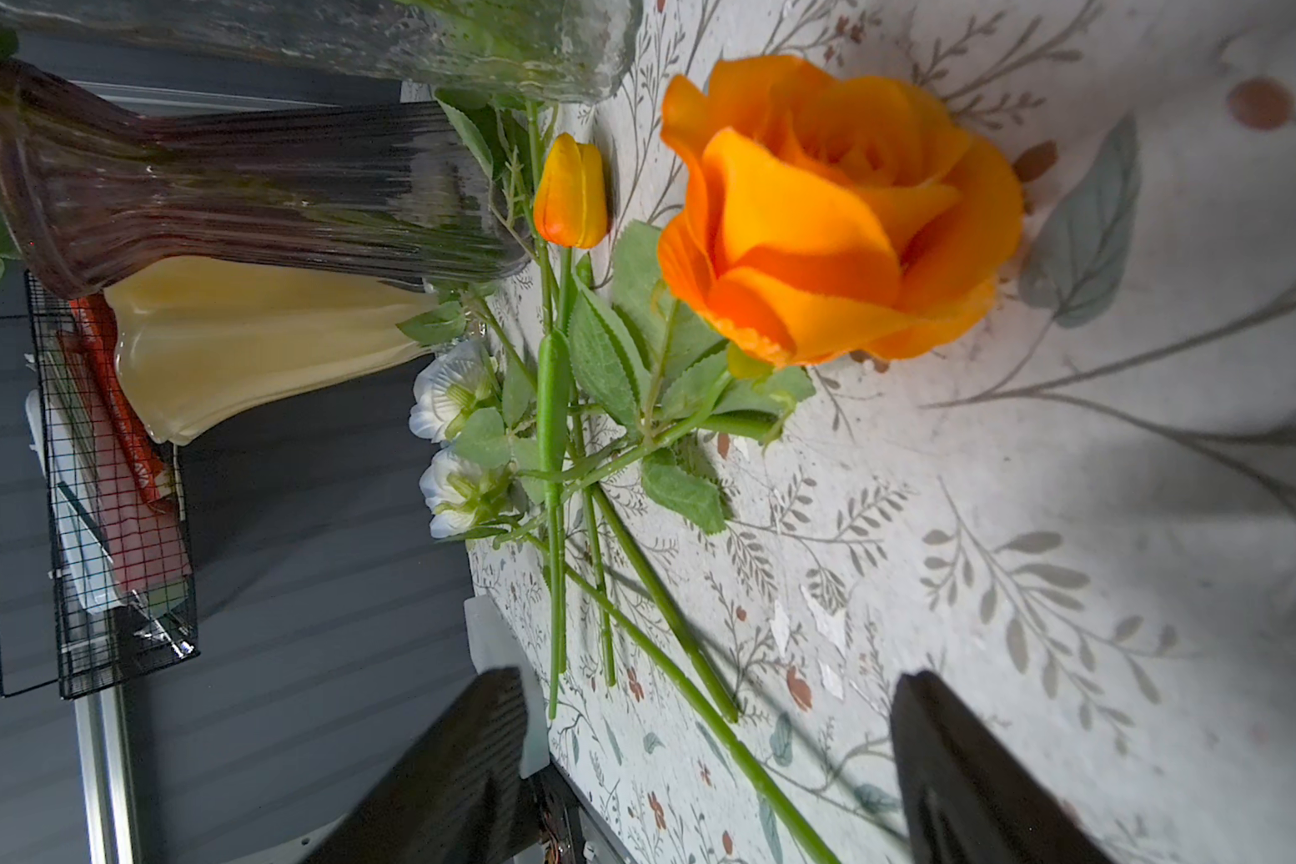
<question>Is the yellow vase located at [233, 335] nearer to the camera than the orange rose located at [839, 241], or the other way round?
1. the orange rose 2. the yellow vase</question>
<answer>1.</answer>
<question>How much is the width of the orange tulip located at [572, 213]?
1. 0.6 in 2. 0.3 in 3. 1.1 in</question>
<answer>3.</answer>
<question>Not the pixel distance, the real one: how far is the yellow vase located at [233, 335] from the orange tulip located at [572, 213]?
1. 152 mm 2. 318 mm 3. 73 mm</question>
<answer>2.</answer>
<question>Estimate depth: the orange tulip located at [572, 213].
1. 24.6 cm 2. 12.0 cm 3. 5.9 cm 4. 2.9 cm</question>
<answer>1.</answer>
